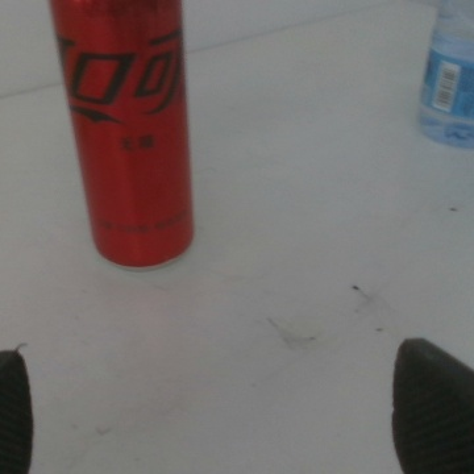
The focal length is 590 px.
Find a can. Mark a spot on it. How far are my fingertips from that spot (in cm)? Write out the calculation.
Where the fingertips would meet: at (214, 383), depth ≈ 11.9 cm
Can: at (127, 145), depth ≈ 27.2 cm
Ahead = object depth - fingertip depth = 27.2 - 11.9 = 15.3 cm
Right of the fingertips ≈ -3.5 cm
Down from the fingertips ≈ -7.2 cm
Distance = sqrt(ahead^2 + right^2 + down^2) = sqrt(15.3^2 + (-3.5)^2 + (-7.2)^2) = 17.3 cm
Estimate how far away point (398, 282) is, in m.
0.311
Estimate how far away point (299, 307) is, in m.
0.296
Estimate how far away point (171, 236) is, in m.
0.315
